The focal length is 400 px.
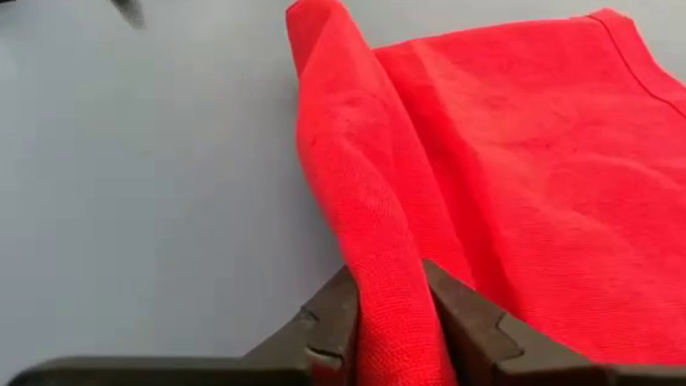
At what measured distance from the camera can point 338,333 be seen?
0.214 ft

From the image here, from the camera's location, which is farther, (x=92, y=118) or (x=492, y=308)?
(x=92, y=118)

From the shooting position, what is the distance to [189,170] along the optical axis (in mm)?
170

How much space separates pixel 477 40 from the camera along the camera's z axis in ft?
0.655

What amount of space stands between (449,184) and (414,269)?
0.237 ft

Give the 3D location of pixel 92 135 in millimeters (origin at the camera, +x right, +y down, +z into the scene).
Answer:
(-119, -27, 193)

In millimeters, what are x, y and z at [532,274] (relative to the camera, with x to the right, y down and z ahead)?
(60, 26, 127)

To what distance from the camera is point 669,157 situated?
0.518 feet

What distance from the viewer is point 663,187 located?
5.85 inches

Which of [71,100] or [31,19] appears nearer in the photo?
[71,100]

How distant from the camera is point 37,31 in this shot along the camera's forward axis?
29.9 cm

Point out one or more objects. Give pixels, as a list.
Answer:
- thick roll (352, 165)

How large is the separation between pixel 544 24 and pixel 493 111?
6.9cm

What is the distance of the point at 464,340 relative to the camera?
0.229ft

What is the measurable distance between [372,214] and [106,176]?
0.434ft

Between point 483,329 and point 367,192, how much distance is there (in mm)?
45

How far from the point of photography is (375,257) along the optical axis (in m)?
0.089

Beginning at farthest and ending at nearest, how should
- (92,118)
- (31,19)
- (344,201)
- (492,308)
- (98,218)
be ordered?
(31,19)
(92,118)
(98,218)
(344,201)
(492,308)
